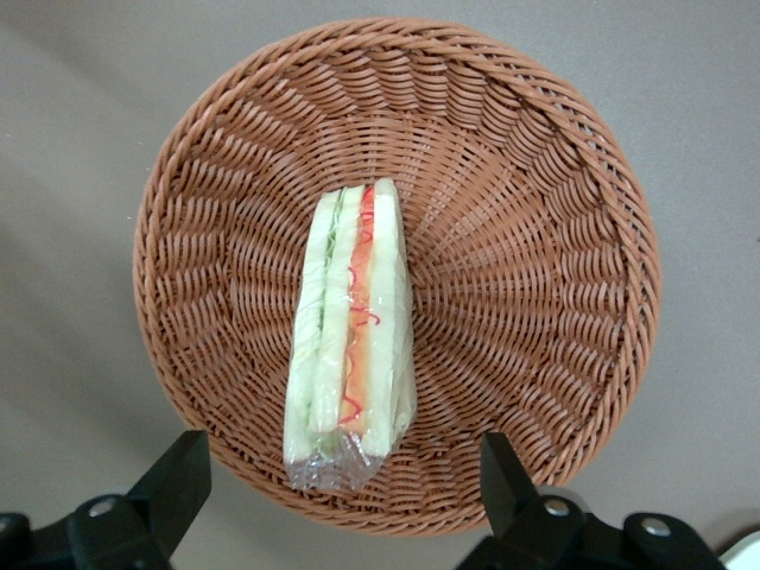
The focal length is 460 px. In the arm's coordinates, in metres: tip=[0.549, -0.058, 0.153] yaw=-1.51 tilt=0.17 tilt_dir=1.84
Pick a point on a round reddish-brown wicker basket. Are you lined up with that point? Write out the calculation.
Round reddish-brown wicker basket: pixel (534, 261)
Going straight down, the gripper lands at: (368, 394)
Error right in the image ~ 0.083 m
Error up in the image ~ 0.045 m
Image right, in the arm's axes = (cos(yaw), sin(yaw)) = (cos(-1.51), sin(-1.51)) = (0.061, -0.998)
Image up, in the arm's axes = (-sin(yaw), cos(yaw)) = (0.998, 0.061)
Move = error right * image right + error up * image up = 0.083 * (0.061, -0.998) + 0.045 * (0.998, 0.061) = (0.050, -0.080) m
Target = tip + move = (0.549, -0.058) + (0.050, -0.080) = (0.599, -0.138) m
Distance to move = sqrt(0.050**2 + (-0.080)**2) = 0.094 m
Lined up (within 0.02 m)? 0.094 >= 0.02, so no
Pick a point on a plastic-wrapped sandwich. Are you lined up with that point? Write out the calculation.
Plastic-wrapped sandwich: pixel (352, 397)
Going straight down, the gripper lands at: (368, 394)
Error right in the image ~ -0.008 m
Error up in the image ~ -0.002 m
Image right, in the arm's axes = (cos(yaw), sin(yaw)) = (cos(-1.51), sin(-1.51)) = (0.061, -0.998)
Image up, in the arm's axes = (-sin(yaw), cos(yaw)) = (0.998, 0.061)
Move = error right * image right + error up * image up = -0.008 * (0.061, -0.998) + (-0.002) * (0.998, 0.061) = (-0.002, 0.008) m
Target = tip + move = (0.549, -0.058) + (-0.002, 0.008) = (0.547, -0.050) m
Distance to move = sqrt((-0.002)**2 + 0.008**2) = 0.008 m
Lined up (within 0.02 m)? 0.008 < 0.02, so yes
